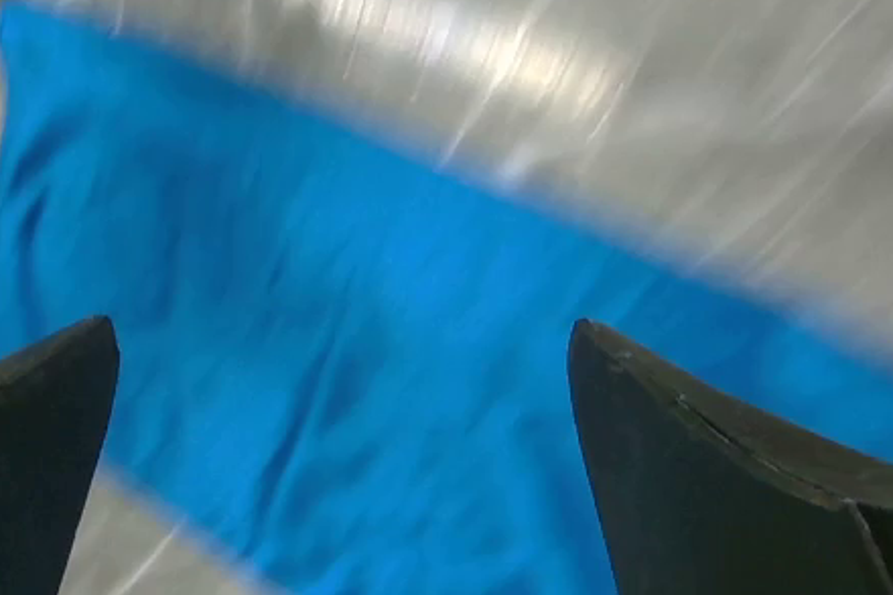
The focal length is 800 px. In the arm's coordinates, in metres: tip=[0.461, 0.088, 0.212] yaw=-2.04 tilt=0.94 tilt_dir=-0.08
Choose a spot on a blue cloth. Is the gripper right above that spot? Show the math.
Blue cloth: pixel (344, 321)
Spot straight below the gripper: (578, 272)
Error right in the picture ≈ -0.108 m
Error up in the picture ≈ -0.027 m
Picture right, in the arm's axes = (cos(yaw), sin(yaw)) = (cos(-2.04), sin(-2.04)) = (-0.452, -0.892)
Picture up, in the arm's axes = (-sin(yaw), cos(yaw)) = (0.892, -0.452)
Move = error right × picture right + error up × picture up = -0.108 × (-0.452, -0.892) + (-0.027) × (0.892, -0.452) = (0.025, 0.109) m
New position = tip + move = (0.461, 0.088) + (0.025, 0.109) = (0.486, 0.197) m
Distance to move = √(0.025² + 0.109²) = 0.112 m
Lined up (within 0.02 m)? 0.112 ≥ 0.02, so no
